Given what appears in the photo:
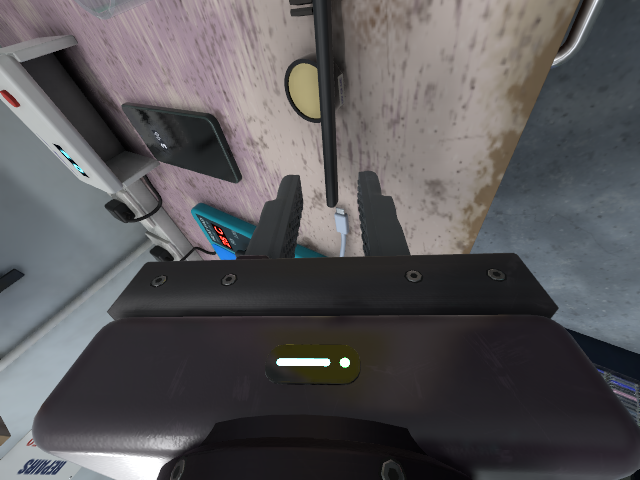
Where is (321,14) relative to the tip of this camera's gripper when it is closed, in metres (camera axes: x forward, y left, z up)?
(-0.037, 0.005, 0.073)

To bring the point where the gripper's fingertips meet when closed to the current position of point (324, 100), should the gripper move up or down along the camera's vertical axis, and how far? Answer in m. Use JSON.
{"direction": "up", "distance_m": 0.045}

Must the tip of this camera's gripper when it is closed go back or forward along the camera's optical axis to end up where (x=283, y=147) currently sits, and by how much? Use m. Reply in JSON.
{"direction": "forward", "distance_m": 0.064}

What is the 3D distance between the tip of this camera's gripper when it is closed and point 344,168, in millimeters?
52

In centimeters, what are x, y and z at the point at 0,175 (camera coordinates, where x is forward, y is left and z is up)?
(42.9, 51.1, 10.3)

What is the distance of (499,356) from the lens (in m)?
0.052

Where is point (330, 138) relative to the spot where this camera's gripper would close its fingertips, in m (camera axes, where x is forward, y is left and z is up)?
(-0.002, 0.000, 0.029)

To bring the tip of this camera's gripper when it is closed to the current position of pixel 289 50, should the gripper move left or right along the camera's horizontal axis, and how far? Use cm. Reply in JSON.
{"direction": "left", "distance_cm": 2.4}

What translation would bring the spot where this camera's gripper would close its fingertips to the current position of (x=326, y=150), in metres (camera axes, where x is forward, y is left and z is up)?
(0.002, 0.002, 0.023)

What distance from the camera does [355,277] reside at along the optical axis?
0.072 meters

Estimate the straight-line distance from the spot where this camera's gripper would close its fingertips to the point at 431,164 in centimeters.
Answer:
6.5

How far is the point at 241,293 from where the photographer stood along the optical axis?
71 mm

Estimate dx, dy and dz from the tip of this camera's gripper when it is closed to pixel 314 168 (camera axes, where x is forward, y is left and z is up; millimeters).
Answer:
(62, 10, 28)

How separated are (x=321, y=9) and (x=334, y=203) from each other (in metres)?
0.102

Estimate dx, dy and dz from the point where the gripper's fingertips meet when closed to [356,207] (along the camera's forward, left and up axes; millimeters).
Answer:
(69, -25, -3)

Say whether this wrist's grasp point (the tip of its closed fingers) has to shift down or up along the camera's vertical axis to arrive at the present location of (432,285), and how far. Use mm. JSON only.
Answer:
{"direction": "down", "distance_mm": 43}

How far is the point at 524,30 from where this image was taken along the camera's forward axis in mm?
106

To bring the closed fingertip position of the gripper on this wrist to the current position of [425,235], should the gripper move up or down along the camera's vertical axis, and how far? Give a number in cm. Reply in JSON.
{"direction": "down", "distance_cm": 2.8}
